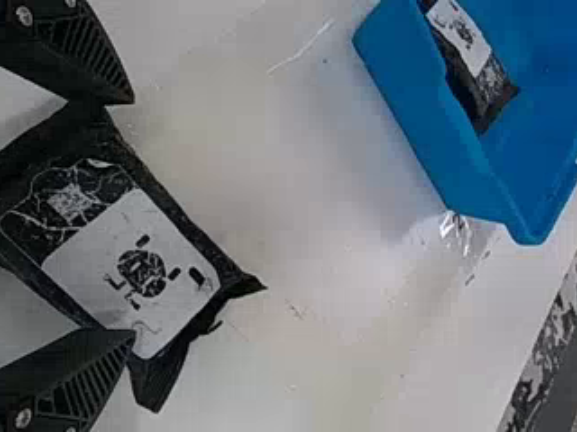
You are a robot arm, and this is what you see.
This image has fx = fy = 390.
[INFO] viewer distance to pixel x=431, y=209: 36 cm
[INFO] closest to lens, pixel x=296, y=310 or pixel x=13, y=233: pixel x=13, y=233
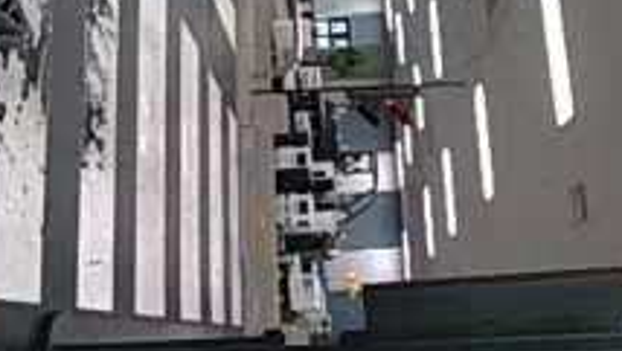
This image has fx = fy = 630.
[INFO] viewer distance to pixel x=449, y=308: 165 cm
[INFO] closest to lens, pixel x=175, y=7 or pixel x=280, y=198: pixel x=175, y=7
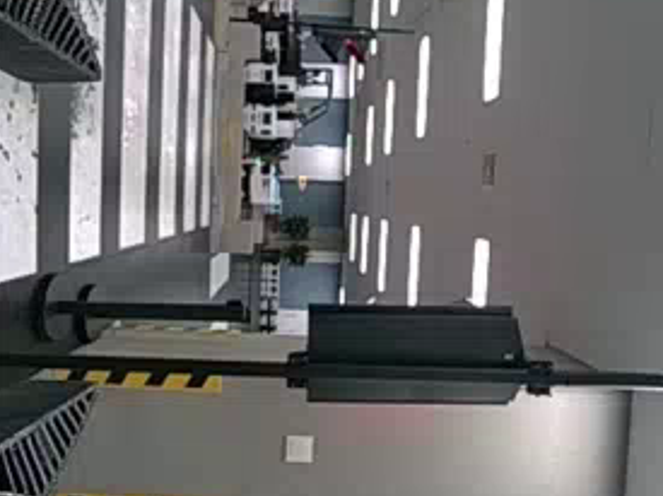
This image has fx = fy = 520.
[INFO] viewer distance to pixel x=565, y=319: 320 cm
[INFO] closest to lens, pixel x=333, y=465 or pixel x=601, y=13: pixel x=333, y=465
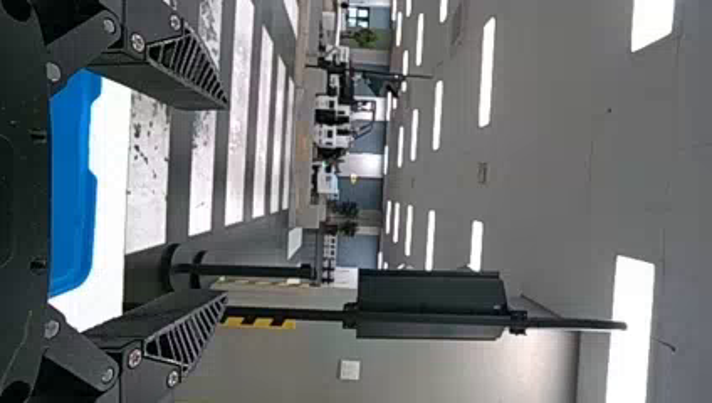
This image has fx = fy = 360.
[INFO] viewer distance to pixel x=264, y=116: 450 cm
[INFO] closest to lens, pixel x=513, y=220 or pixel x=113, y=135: pixel x=113, y=135
